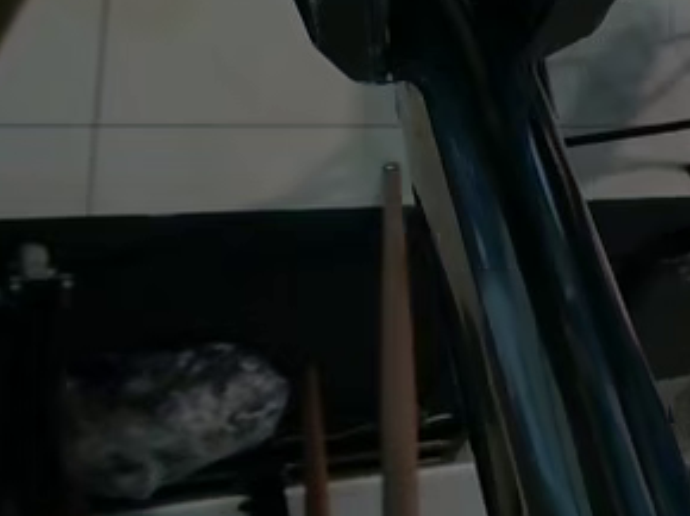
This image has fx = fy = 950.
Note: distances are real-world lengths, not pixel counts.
<question>How far is point (29, 267) from point (593, 450)?</question>
<answer>1123 mm.</answer>
<question>Let me know whether point (634, 467) is farther from the camera than 41 mm.</question>
<answer>Yep.</answer>
<question>Looking at this photo, what's the depth of point (29, 267)?</question>
<answer>1139 mm.</answer>
<question>Looking at this photo, what's the depth of point (479, 146)?</question>
<answer>96 mm.</answer>
<question>Using depth, how far is point (660, 63) from point (217, 384)?</question>
<answer>802 mm.</answer>
<question>In this picture, how far from the camera is point (660, 63)?</question>
<answer>1199 mm.</answer>
<question>Kindly provide the distance between point (634, 467) and point (653, 469).</question>
<answer>2 mm.</answer>
<question>For this image, determine the depth of point (593, 450).</question>
<answer>89 mm.</answer>
